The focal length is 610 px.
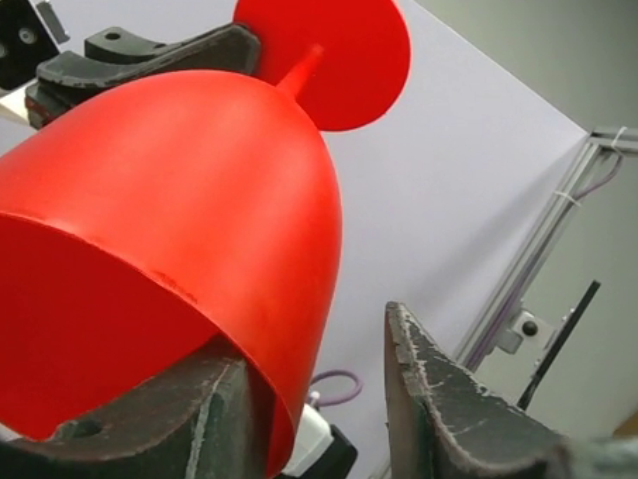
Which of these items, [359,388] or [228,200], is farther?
[359,388]

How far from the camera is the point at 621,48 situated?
2.31m

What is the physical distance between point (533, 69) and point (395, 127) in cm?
167.2

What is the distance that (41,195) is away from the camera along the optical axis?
0.355 ft

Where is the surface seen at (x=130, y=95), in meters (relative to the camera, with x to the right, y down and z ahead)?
(-0.045, -0.035, 0.149)

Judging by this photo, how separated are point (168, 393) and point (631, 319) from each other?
285.2cm

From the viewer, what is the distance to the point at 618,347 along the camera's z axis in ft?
8.44

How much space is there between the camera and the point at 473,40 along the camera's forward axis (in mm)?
2174

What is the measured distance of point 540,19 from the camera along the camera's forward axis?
2.21m

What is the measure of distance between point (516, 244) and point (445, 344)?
0.601ft

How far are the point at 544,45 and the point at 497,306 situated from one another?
171.0 centimetres

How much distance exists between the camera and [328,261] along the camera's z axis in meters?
0.15

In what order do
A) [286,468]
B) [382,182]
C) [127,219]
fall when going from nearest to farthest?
[127,219] < [286,468] < [382,182]

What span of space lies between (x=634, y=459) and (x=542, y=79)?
2.47 meters

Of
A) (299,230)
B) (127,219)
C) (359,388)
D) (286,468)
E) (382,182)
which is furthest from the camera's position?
(359,388)

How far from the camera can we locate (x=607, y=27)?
2283 millimetres

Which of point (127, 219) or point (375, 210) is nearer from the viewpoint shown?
point (127, 219)

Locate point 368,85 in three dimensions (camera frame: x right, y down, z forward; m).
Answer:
(0.020, -0.062, 0.242)

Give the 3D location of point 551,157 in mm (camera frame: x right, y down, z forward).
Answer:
(345, -122, 865)

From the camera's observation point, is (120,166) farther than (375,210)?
No

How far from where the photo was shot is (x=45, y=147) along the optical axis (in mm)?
126

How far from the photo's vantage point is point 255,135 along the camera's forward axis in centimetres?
14.6
